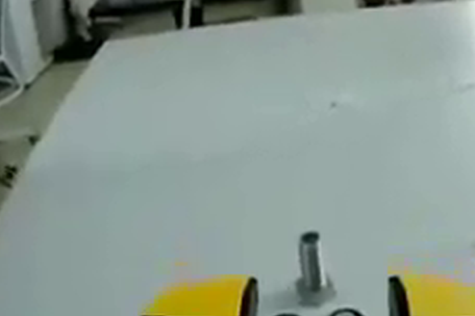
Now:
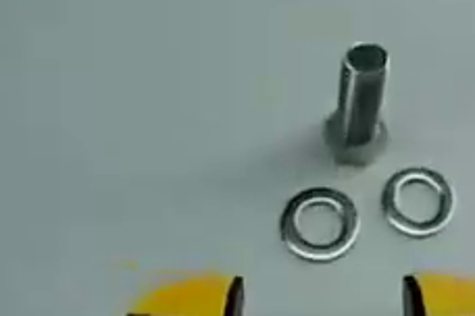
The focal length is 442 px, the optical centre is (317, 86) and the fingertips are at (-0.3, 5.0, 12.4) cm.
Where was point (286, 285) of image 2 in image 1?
out of view
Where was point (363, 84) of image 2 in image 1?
[310, 248]
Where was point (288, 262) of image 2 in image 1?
out of view
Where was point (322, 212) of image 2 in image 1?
out of view
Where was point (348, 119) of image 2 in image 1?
[306, 276]
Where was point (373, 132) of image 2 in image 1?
[321, 284]
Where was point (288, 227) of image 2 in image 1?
out of view
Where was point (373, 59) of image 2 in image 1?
[316, 235]
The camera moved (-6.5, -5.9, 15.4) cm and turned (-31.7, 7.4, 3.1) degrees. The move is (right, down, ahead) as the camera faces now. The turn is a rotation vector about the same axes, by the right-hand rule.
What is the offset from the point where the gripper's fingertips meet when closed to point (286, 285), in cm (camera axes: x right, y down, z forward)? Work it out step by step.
Same point in image 1: out of view, so can't triangulate
Estimated depth ≈ 18.5 cm
Right of the camera ≈ -1.4 cm
Down from the camera ≈ 9.0 cm
Offset = (right, down, depth) - fingertips = (-1.4, 9.0, 18.5) - (-0.3, 5.0, 12.4) = (-1.1, 4.0, 6.1) cm
Is that point where the fingertips would close? no
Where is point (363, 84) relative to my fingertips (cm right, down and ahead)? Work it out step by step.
Same point in image 1: (310, 248)
Lens distortion: small
Corrected for the turn = (310, 248) rotated by (31.7, -7.4, -3.1) degrees = (254, -3)
Disparity in x = 254 - 363 = -109 px
Pixels from centre = 254 - 317 = -63 px
Depth = (focal length * move right - pixels from centre * move ahead) / disparity = (442 * (-6.5) - (-63) * 15.4) / (-109) = (-2873 - (-970.2)) / (-109) = -1902.8 / (-109) = 17.5 cm
Right of the camera = (x - centre x) * depth / focal length = (363 - 317) * 17.5 / 442 = 1.8 cm
Down from the camera = (y - centre y) * depth / focal length = (84 - 86) * 17.5 / 442 = -0.1 cm
Offset = (right, down, depth) - fingertips = (1.8, -0.1, 17.5) - (-0.3, 5.0, 12.4) = (2.1, -5.1, 5.1) cm
Is that point where the fingertips would close? no
